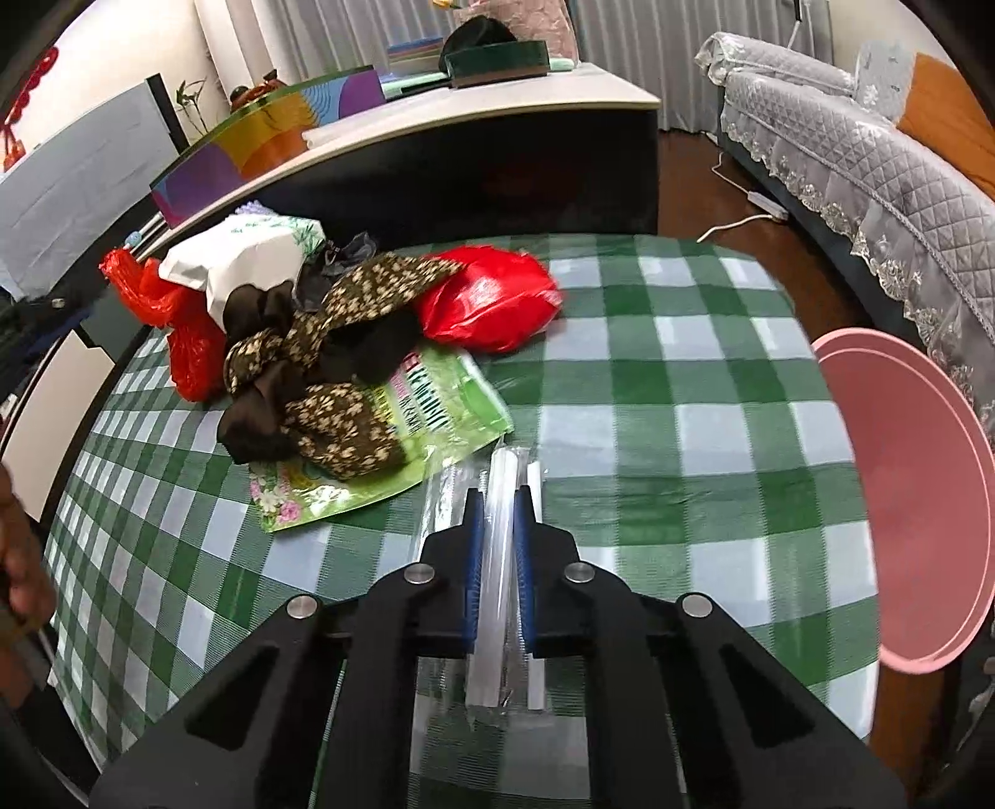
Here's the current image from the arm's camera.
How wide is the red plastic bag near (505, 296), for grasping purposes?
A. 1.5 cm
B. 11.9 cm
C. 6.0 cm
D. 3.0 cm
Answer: C
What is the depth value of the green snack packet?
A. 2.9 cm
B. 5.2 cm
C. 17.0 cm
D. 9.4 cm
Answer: C
